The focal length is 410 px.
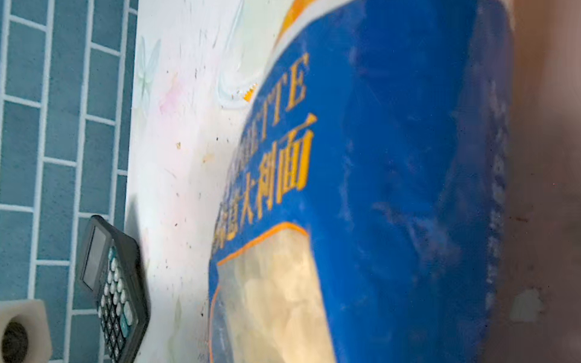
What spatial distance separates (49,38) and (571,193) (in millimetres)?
670

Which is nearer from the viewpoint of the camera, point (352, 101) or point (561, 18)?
point (352, 101)

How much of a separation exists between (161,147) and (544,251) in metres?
0.423

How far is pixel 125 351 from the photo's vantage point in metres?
0.478

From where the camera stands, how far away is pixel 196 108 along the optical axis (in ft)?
1.287

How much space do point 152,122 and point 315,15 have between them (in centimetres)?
43.4

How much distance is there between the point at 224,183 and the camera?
0.321 meters

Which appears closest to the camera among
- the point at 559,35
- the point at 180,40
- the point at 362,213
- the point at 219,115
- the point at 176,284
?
the point at 362,213

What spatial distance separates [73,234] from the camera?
62.4 centimetres

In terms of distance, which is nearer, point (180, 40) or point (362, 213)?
point (362, 213)

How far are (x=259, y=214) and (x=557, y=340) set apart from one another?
0.296 ft

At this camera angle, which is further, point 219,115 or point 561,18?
point 219,115

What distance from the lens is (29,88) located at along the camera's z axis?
619 millimetres

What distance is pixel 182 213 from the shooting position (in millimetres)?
395

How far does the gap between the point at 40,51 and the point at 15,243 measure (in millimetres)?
230

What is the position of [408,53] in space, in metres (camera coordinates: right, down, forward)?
(0.026, -0.025, 0.088)

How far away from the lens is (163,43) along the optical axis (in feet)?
1.662

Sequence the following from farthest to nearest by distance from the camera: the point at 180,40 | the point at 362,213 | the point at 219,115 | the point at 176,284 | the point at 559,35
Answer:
1. the point at 180,40
2. the point at 176,284
3. the point at 219,115
4. the point at 559,35
5. the point at 362,213

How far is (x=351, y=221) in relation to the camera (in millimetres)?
81

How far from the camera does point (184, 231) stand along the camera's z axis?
386 mm

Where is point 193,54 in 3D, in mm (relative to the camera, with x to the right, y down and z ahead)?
(-79, -101, 411)

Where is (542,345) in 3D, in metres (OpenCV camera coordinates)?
(0.073, 0.044, 0.102)

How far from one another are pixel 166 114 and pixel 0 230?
0.284 meters
